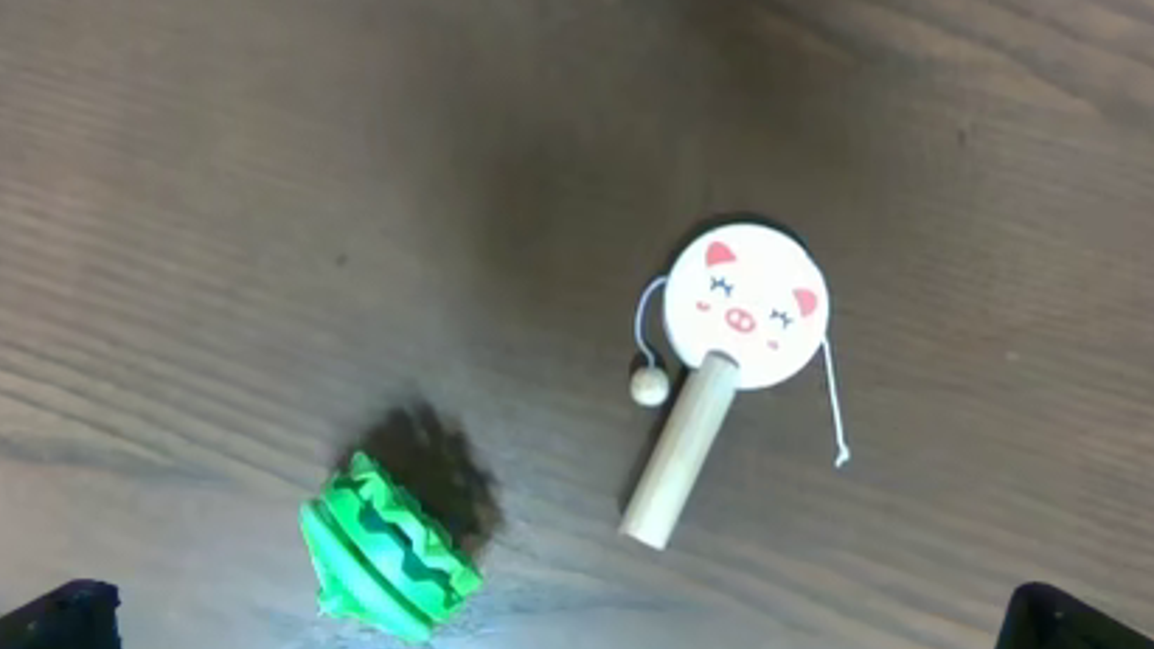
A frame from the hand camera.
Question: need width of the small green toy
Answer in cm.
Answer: around 4.5 centimetres

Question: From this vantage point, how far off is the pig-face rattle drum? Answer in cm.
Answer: around 27.8 centimetres

